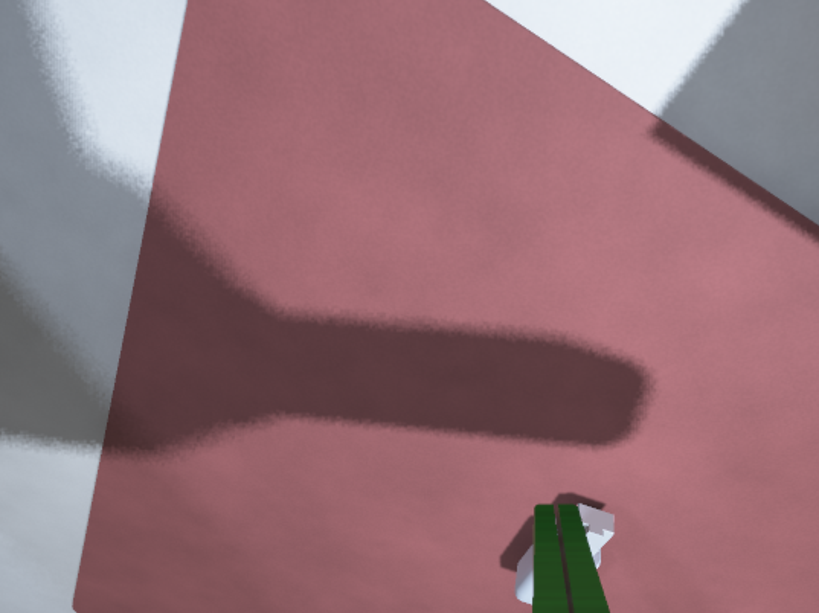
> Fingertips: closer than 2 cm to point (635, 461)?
No.
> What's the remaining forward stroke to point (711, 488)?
Something like 2.6 cm.
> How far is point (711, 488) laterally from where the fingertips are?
Roughly 4.9 cm to the right for point (711, 488).
